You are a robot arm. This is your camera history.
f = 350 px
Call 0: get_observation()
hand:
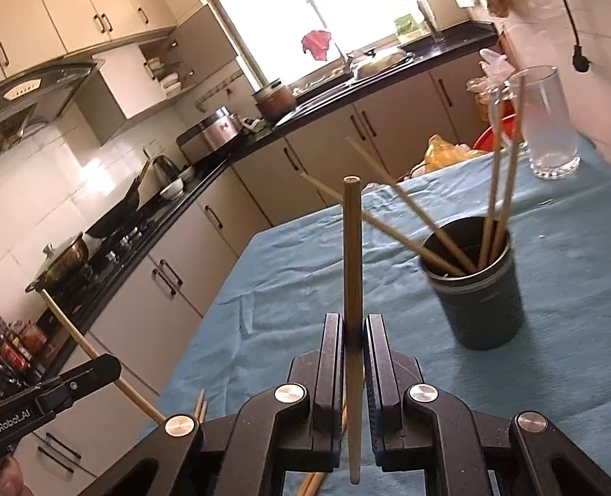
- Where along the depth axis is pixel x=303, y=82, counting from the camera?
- Around 6.7 ft.
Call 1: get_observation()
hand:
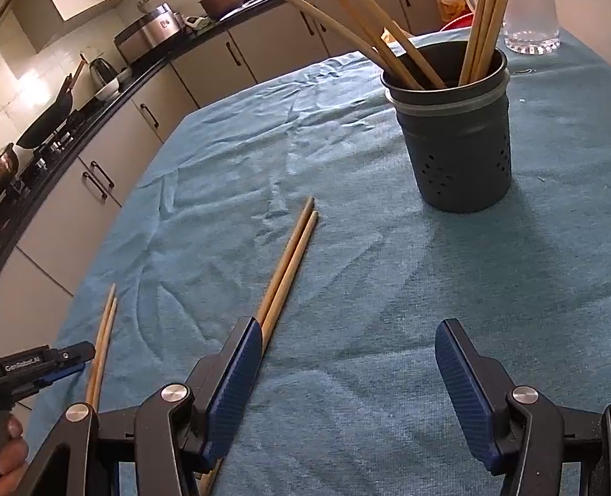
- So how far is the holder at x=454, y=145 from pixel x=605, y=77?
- My estimate is 0.9 ft.
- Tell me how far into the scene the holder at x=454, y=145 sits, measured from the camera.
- 0.6 ft, roughly.
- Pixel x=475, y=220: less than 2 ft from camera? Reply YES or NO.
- YES
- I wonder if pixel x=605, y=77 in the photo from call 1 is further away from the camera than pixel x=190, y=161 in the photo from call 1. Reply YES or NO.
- NO
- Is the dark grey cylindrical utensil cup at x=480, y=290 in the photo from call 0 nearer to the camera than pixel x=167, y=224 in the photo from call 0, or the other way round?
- The nearer one is the dark grey cylindrical utensil cup at x=480, y=290 in the photo from call 0.
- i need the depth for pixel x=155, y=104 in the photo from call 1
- It's 4.5 ft away.
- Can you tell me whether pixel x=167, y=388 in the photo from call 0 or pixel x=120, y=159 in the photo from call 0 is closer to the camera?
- pixel x=167, y=388 in the photo from call 0
